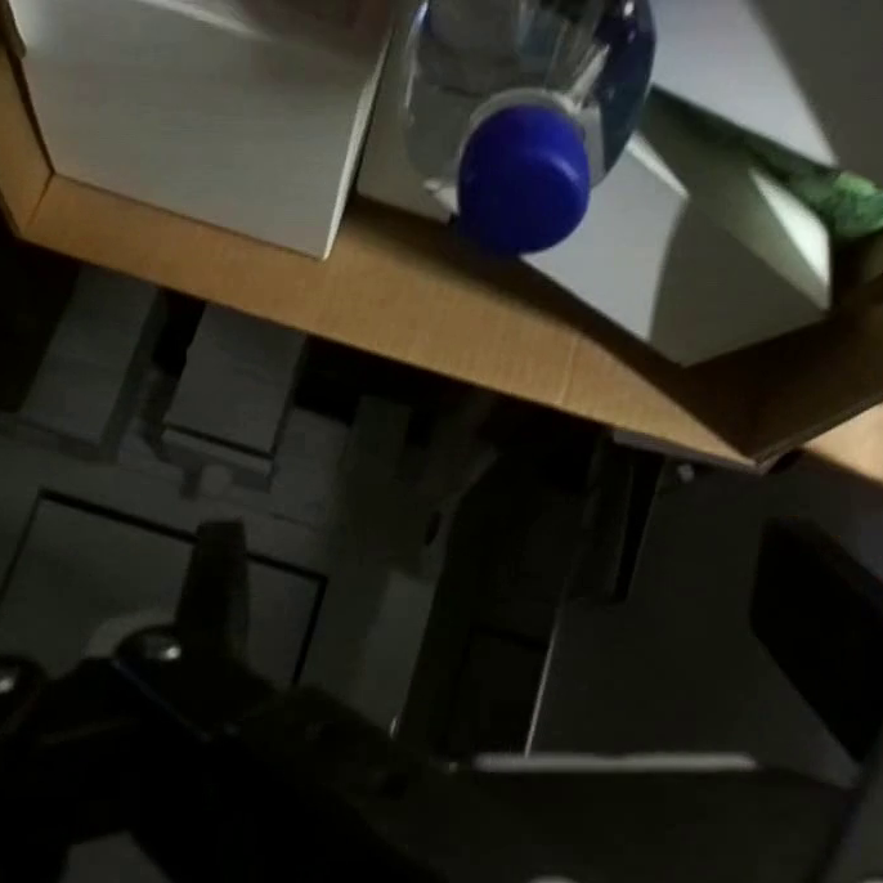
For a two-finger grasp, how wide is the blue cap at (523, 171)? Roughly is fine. 3 cm.
